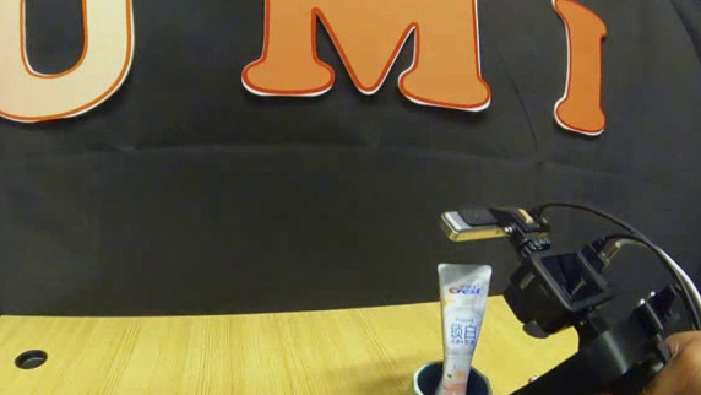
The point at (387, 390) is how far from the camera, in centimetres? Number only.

51.3

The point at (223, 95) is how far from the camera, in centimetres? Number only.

53.1

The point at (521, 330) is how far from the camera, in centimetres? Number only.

72.4

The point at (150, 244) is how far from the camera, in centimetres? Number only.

57.1

